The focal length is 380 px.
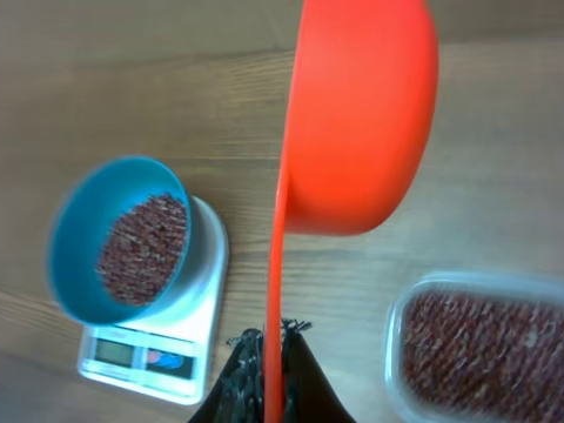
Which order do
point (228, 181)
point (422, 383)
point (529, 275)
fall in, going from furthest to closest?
point (228, 181) → point (529, 275) → point (422, 383)

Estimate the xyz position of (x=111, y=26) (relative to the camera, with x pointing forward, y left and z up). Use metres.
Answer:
(0.520, 0.236, 0.255)

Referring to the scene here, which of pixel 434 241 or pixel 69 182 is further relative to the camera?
pixel 69 182

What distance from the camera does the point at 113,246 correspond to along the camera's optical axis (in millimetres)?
426

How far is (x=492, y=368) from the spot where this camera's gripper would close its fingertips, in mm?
266

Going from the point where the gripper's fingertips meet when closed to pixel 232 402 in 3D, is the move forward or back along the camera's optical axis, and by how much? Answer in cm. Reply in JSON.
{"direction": "back", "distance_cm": 3.5}

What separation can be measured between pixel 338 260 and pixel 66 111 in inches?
20.10

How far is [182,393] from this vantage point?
389mm

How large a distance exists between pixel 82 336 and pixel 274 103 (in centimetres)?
37.4

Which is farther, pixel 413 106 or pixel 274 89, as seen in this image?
pixel 274 89

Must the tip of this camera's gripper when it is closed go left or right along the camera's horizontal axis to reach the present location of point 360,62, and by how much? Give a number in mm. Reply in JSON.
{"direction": "right", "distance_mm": 19}

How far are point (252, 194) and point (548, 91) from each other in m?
0.325

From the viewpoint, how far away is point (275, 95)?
0.483m

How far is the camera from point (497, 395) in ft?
0.928

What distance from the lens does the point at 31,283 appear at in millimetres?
523

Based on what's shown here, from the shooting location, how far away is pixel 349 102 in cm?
9.0

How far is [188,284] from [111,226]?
0.440ft

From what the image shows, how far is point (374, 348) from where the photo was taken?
358 millimetres

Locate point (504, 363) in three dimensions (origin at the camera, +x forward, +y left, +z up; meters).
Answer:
(0.288, -0.169, -0.115)

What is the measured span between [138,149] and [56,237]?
184 millimetres

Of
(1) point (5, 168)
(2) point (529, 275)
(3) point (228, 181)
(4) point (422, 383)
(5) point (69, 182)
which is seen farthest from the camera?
(1) point (5, 168)

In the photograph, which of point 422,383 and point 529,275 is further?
point 529,275

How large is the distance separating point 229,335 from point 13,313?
1.088ft

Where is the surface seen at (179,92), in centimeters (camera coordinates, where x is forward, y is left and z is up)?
(54.1, 14.6, 17.0)

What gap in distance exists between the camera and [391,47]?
0.091 metres

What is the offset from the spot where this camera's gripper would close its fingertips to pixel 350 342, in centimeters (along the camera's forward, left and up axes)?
(27.1, -6.6, -9.1)

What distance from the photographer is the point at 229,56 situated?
1.733ft
